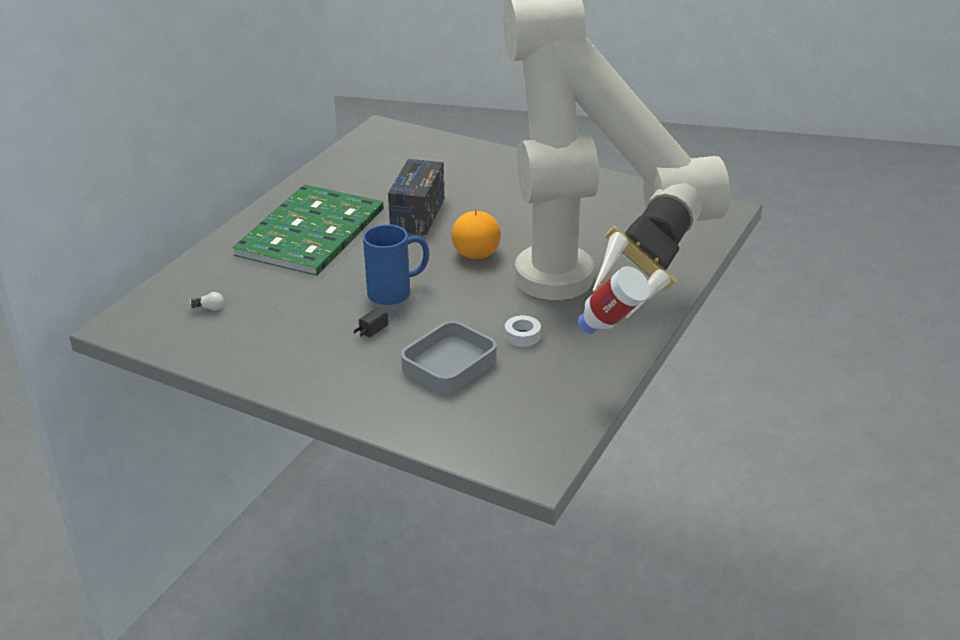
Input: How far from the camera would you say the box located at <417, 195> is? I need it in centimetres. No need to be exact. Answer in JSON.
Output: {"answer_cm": 200}
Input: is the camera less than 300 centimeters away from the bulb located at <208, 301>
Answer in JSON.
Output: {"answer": true}
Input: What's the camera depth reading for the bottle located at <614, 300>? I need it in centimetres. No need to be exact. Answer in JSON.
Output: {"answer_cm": 156}
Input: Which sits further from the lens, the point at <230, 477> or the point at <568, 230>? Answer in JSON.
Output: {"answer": "point at <230, 477>"}
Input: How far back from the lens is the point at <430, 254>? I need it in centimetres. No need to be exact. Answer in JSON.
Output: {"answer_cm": 198}
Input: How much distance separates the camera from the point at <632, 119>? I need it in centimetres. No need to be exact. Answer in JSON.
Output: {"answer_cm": 176}
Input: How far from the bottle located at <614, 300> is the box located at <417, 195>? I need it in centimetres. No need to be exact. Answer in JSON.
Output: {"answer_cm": 55}
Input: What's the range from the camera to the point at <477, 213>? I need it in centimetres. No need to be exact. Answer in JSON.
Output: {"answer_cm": 195}
